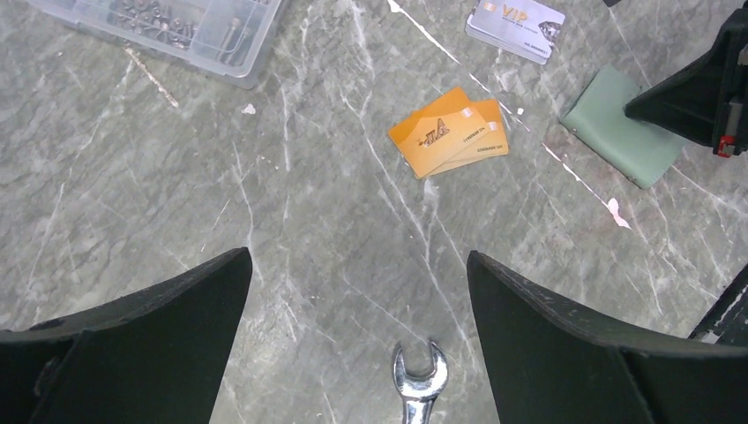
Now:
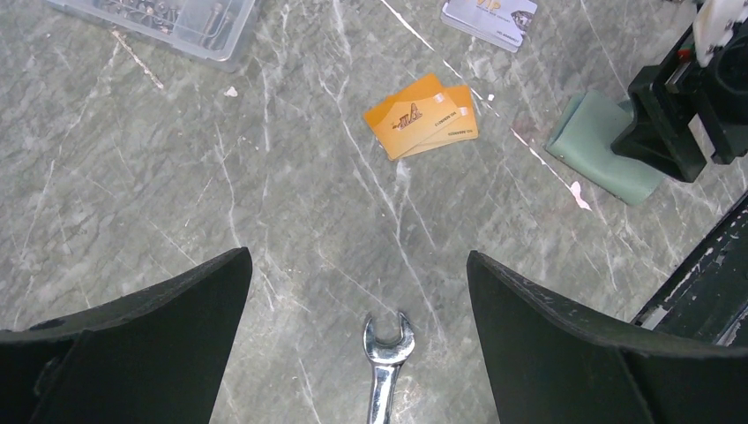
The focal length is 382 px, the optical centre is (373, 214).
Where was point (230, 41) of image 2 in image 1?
[250, 57]
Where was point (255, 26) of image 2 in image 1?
[273, 41]
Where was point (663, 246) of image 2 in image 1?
[710, 265]
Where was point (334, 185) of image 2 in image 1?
[359, 206]
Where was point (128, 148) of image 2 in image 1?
[141, 170]
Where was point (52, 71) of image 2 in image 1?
[63, 91]
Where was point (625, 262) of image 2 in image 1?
[670, 284]
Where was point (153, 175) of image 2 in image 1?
[167, 197]
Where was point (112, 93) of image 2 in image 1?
[125, 112]
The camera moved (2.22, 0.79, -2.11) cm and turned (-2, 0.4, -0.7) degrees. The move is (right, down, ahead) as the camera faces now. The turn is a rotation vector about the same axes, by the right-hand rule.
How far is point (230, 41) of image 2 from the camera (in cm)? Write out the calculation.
Match in image 1: (250, 57)
Lens distortion: small
Corrected for the turn = (250, 57) rotated by (2, -0.4, 0.7) degrees = (247, 39)
Disparity in x = 247 - 230 = 17 px
Pixels from centre = 247 - 373 = -126 px
Depth = (focal length * move right - pixels from centre * move ahead) / disparity = (382 * 2.22 - (-126) * (-2.11)) / 17 = (848.04 - 265.86) / 17 = 582.18 / 17 = 34.2 cm
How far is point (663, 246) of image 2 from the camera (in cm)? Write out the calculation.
Match in image 1: (710, 265)
Lens distortion: small
Corrected for the turn = (710, 265) rotated by (2, -0.4, 0.7) degrees = (703, 255)
Disparity in x = 703 - 663 = 40 px
Pixels from centre = 703 - 373 = 330 px
Depth = (focal length * move right - pixels from centre * move ahead) / disparity = (382 * 2.22 - 330 * (-2.11)) / 40 = (848.04 - (-696.3)) / 40 = 1544.34 / 40 = 38.6 cm
